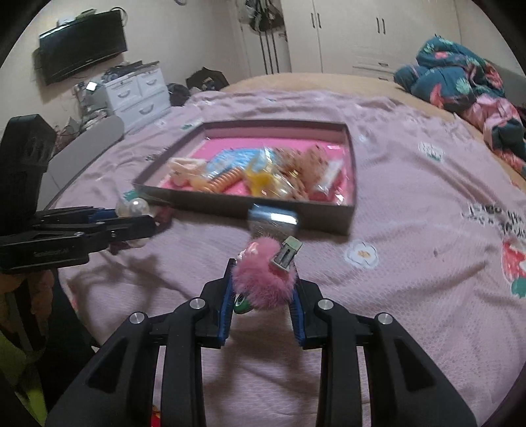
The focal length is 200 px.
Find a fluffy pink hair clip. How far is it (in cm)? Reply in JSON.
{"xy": [263, 273], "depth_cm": 9.2}
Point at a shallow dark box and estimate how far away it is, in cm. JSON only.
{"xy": [316, 215], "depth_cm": 18.8}
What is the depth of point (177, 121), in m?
0.544
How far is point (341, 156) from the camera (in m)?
0.301
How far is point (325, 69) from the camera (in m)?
1.956
